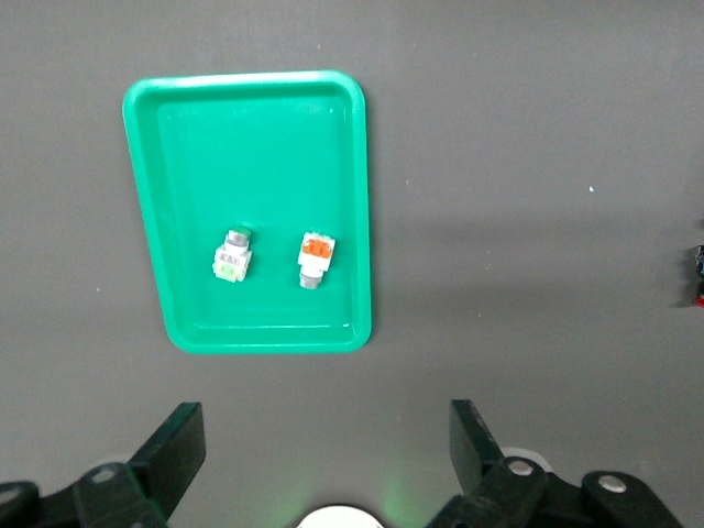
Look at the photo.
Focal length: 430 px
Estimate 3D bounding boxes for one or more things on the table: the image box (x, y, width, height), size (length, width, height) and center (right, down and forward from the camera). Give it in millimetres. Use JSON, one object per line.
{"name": "green plastic tray", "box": [123, 72, 249, 282], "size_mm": [329, 263, 29], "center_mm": [-112, -47, 511]}

